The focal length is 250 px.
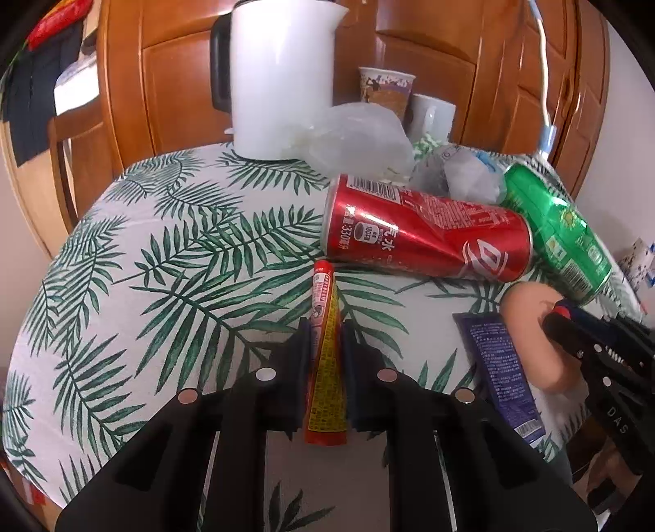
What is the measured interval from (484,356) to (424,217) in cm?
8.8

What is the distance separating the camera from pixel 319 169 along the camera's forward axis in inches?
9.18

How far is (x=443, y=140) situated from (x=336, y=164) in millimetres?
269

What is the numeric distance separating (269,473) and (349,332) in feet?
0.242

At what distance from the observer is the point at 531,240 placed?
0.411 feet

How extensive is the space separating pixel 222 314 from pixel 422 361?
113 millimetres

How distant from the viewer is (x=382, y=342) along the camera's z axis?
0.128m

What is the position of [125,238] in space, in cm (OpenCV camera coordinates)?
(-18.6, -2.8, 18.1)

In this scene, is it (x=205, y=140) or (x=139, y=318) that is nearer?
(x=139, y=318)

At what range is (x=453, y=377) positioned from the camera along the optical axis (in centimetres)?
11.2

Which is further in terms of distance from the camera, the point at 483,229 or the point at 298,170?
the point at 298,170

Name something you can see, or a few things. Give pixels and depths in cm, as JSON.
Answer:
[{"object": "white mug", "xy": [432, 116], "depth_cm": 31.1}, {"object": "white kettle", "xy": [278, 77], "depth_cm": 22.2}, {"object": "dented red can", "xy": [425, 229], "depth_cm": 13.4}, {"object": "paper cup", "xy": [385, 92], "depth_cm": 28.7}]

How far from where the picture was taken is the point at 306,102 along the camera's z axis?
0.253 meters

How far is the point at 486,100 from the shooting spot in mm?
376

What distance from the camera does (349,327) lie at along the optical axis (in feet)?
0.364

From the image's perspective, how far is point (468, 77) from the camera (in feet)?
1.106

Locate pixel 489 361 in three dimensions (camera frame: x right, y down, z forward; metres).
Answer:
(0.089, 0.050, 0.107)

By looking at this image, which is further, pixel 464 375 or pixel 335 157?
pixel 335 157
